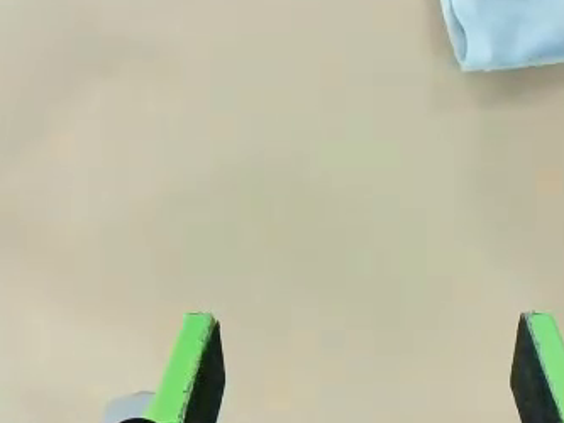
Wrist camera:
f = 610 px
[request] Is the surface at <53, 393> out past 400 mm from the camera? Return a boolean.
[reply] true
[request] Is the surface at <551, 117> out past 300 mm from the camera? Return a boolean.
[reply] true
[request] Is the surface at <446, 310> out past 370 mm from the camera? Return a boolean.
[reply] true
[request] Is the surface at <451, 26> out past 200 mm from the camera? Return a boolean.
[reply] true
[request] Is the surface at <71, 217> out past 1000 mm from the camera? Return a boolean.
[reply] false
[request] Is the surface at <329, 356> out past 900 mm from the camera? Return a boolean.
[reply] false
